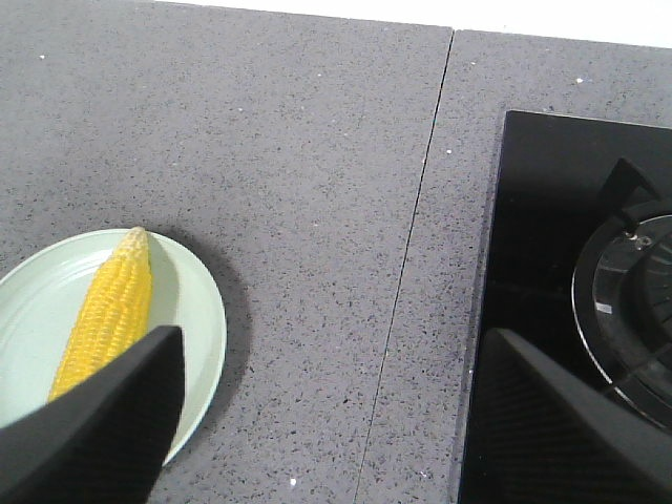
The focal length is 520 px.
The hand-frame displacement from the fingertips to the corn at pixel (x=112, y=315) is 146 mm left, 104 mm down and 204 mm forward.
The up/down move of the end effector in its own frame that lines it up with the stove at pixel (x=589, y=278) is 91 mm down.
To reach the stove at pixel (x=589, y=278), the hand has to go right.
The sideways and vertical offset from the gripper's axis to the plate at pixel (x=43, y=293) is 222 mm left and 116 mm down.
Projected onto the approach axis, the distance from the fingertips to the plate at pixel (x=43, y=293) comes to 259 mm.
